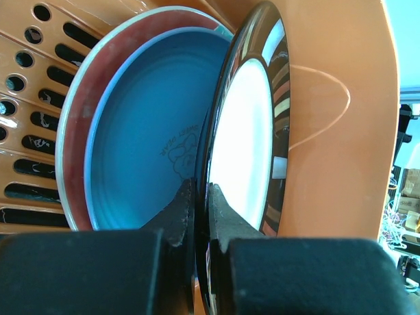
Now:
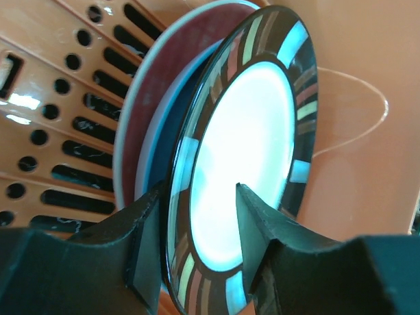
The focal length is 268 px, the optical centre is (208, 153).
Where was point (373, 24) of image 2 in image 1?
[313, 16]
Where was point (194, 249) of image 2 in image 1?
hidden
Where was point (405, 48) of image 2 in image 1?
[350, 35]
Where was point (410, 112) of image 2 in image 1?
[371, 98]
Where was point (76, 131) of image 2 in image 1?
[28, 150]
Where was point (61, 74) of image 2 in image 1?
[4, 97]
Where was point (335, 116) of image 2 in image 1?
[303, 109]
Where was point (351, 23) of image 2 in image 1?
[293, 17]
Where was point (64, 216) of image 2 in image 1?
[25, 232]
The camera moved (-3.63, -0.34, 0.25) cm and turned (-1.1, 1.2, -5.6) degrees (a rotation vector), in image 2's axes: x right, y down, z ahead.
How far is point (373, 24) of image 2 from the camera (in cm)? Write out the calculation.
Same point in image 1: (313, 16)
Lens distortion: small
Without the rotation = (313, 16) rotated by (1.1, -1.2, 5.6) degrees = (321, 21)
Parallax in x = 321 - 373 = -52 px
Pixels from centre = 321 - 208 = 113 px
Depth = (focal length * move right - pixels from centre * move ahead) / parallax = (268 * (-3.63) - 113 * 0.25) / (-52) = (-972.84 - 28.25) / (-52) = -1001.09 / (-52) = 19.3 cm
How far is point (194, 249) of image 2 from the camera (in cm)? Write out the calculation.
Same point in image 1: hidden, so can't triangulate
Depth: about 15.8 cm
